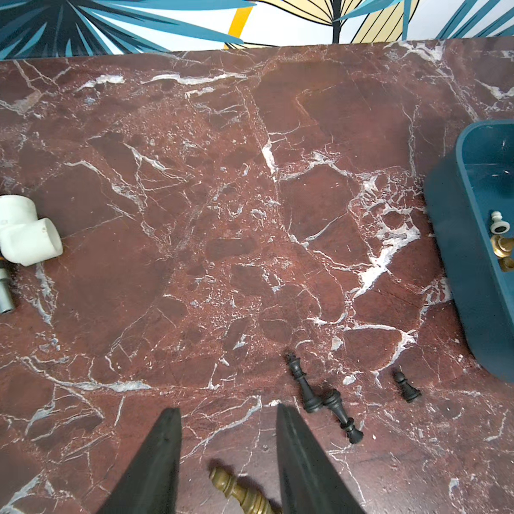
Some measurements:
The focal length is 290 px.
How far is the black pawn located at (x=407, y=387) displaced sideways from the gripper fingers, in inches?
6.5 in to the right.
How far is the white pipe elbow located at (x=22, y=231) displaced sideways from the gripper fingers, in inches?
7.1 in to the left.
How far away along the pointing direction is the white pipe elbow located at (x=22, y=231) from the gripper fingertips, in inches?
6.7 in.
